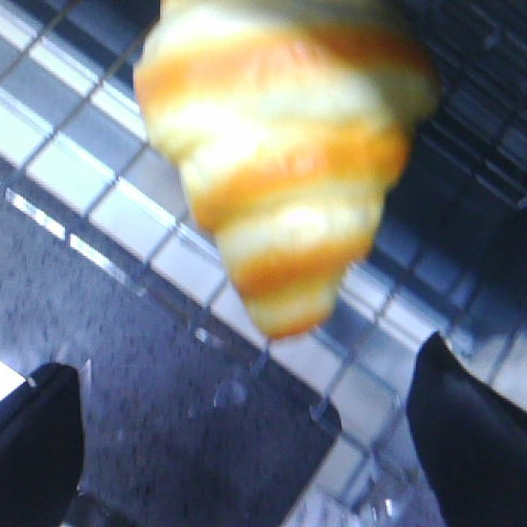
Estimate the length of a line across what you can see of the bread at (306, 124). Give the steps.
Physical span ≈ 8.1 cm
Edges: (187, 193), (427, 56)
Span in the image = √((427 − 187)² + (193 − 56)²) = 276 px
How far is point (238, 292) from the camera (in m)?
0.164
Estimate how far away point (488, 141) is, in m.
0.246
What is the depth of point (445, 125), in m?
0.246
